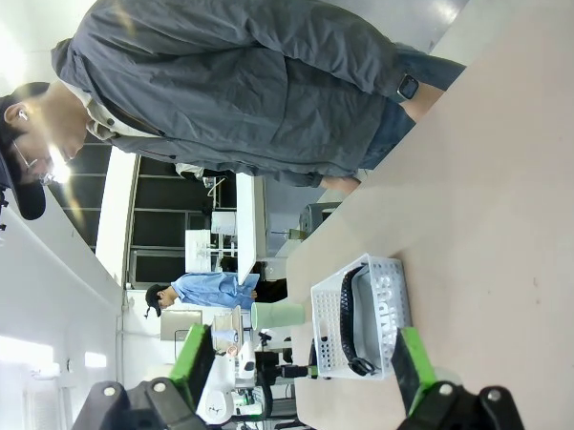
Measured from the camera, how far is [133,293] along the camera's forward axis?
501.1cm

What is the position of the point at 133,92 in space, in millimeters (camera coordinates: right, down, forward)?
(-271, -221, 548)

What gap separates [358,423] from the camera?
65.8 cm

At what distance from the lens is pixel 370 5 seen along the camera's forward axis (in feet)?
7.161

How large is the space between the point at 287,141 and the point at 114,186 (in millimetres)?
5226

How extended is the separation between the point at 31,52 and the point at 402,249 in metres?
4.735

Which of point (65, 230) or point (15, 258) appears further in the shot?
point (65, 230)

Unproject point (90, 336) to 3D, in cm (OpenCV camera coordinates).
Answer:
(-233.7, 142.4, 347.7)

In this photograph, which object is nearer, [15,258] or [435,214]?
[435,214]

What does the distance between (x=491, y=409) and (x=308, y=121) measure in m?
0.600

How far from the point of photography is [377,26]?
210.7 centimetres

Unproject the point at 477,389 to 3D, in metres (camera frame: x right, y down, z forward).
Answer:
(0.254, 0.229, 0.370)

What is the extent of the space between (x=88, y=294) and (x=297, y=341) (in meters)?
3.493

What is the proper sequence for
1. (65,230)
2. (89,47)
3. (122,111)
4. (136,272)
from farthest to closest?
(136,272) > (65,230) > (122,111) > (89,47)

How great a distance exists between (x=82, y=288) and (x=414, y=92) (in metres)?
3.977

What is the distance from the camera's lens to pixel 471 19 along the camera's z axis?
4.199 ft

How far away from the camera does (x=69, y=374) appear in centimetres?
270.3

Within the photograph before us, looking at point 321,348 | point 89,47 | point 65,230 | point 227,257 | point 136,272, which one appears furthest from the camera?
point 136,272

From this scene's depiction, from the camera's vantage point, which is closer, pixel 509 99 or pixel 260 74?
pixel 509 99

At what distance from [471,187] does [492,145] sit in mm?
66

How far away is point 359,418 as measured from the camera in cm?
65.9

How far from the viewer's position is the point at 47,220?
2591mm

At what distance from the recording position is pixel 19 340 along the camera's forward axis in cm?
191.4
